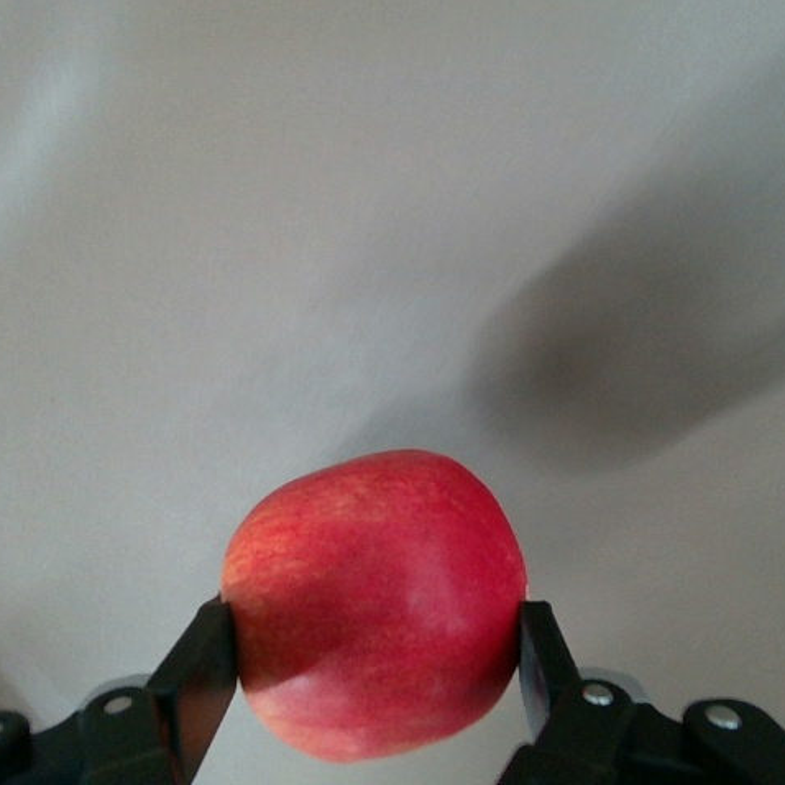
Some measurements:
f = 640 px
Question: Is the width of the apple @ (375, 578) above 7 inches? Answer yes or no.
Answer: No.

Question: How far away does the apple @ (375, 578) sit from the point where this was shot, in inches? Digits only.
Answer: 5.5

